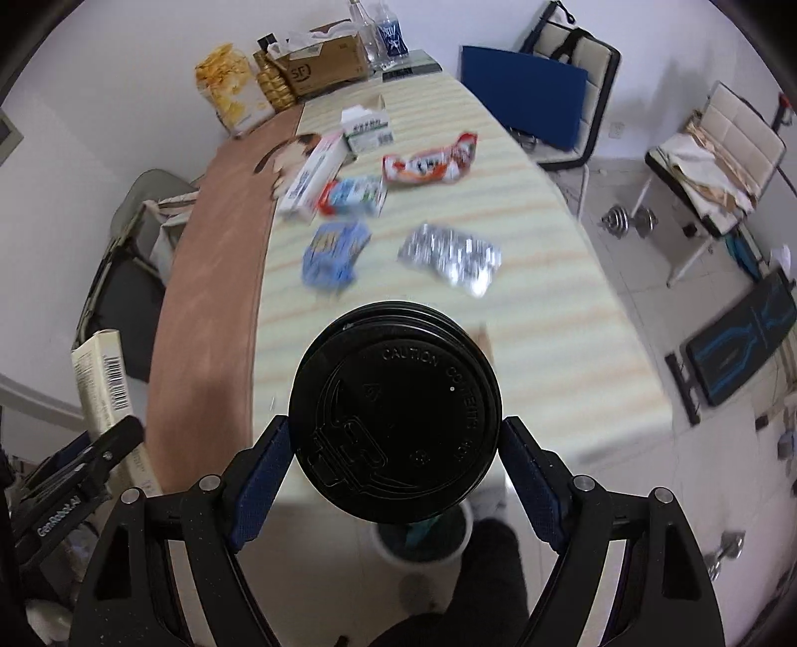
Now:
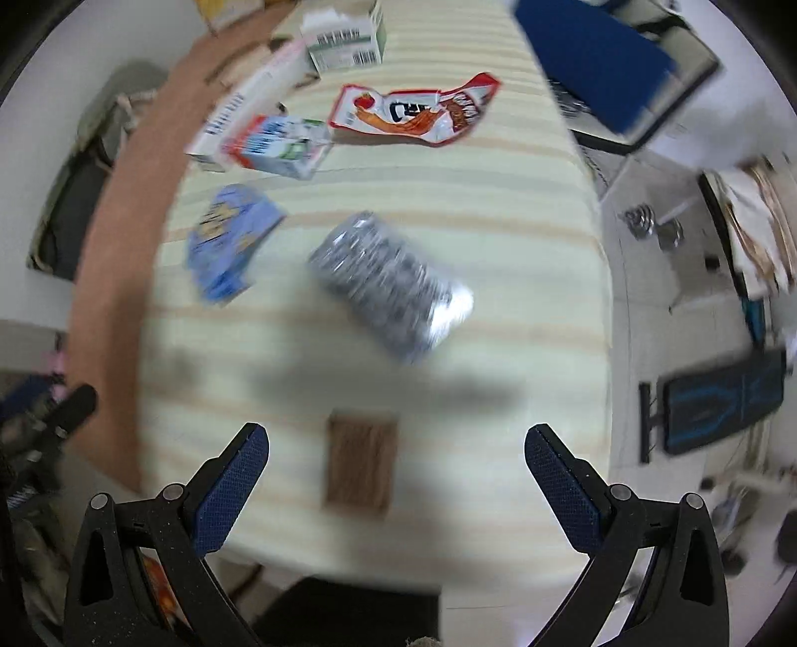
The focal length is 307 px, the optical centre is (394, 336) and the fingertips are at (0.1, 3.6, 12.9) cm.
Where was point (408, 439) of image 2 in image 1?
[495, 336]
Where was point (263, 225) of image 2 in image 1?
[361, 239]
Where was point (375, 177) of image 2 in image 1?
[420, 206]
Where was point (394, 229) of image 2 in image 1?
[444, 226]
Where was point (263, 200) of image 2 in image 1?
[358, 224]
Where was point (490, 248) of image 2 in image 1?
[501, 224]
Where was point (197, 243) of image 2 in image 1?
[314, 256]
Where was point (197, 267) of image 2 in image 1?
[319, 268]
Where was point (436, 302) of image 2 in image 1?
[483, 256]
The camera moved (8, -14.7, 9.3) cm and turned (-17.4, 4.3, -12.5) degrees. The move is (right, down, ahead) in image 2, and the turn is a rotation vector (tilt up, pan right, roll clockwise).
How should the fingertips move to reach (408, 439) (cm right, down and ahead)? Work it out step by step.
In image 1: (495, 336)
Lens distortion: small
Without the rotation = (495, 336) rotated by (17.4, -4.3, 12.5) degrees = (481, 262)
Parallax in y = 262 - 439 = -177 px
Pixels from centre = 262 - 336 = -74 px
Depth = (focal length * move down - pixels from centre * move ahead) / parallax = (307 * (-14.7) - (-74) * 9.3) / (-177) = (-4512.9 - (-688.2)) / (-177) = -3824.7 / (-177) = 21.6 cm
Right of the camera ≈ 1.1 cm
Down from the camera ≈ 7.5 cm
Offset = (right, down, depth) - fingertips = (1.1, 7.5, 21.6) - (0.1, 3.6, 12.9) = (1.0, 3.9, 8.7) cm
Is that point where the fingertips would close? no
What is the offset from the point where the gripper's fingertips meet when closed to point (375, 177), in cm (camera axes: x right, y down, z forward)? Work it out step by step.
In image 1: (420, 206)
Lens distortion: noticeable, but triangulation still works here
Without the rotation = (420, 206) rotated by (17.4, -4.3, 12.5) degrees = (444, 86)
Parallax in y = 86 - 177 = -91 px
Pixels from centre = 86 - 336 = -250 px
Depth = (focal length * move down - pixels from centre * move ahead) / parallax = (307 * (-14.7) - (-250) * 9.3) / (-91) = (-4512.9 - (-2325)) / (-91) = -2187.9 / (-91) = 24.0 cm
Right of the camera ≈ -1.6 cm
Down from the camera ≈ -13.8 cm
Offset = (right, down, depth) - fingertips = (-1.6, -13.8, 24.0) - (0.1, 3.6, 12.9) = (-1.7, -17.4, 11.1) cm
Is that point where the fingertips would close? no
